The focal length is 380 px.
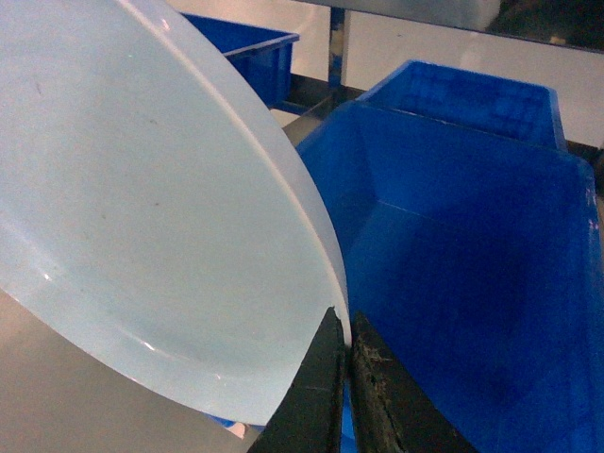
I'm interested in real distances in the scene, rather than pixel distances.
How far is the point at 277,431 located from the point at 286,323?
60 mm

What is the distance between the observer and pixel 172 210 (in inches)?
4.48

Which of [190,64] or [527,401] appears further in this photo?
[527,401]

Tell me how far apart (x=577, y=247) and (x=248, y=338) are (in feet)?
1.186

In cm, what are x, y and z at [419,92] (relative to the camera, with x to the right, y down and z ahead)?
(26.7, -34.3, 90.4)

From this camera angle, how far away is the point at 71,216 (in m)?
0.149

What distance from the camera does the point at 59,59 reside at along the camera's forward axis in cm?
9.5

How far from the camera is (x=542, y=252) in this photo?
18.53 inches

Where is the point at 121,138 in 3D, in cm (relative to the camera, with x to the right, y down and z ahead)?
(-5.2, -2.7, 10.5)

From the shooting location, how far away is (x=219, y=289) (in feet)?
0.431

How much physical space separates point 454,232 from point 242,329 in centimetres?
52.8

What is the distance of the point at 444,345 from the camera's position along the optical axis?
459 millimetres

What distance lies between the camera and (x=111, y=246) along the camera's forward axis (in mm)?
152

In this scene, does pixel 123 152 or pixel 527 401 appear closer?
pixel 123 152

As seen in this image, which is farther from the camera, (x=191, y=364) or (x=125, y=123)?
(x=191, y=364)

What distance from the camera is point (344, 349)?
86 mm

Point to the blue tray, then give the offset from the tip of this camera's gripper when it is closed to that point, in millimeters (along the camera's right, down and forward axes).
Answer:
(453, 274), offset (199, 32, 440)

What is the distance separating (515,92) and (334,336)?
95.6 centimetres
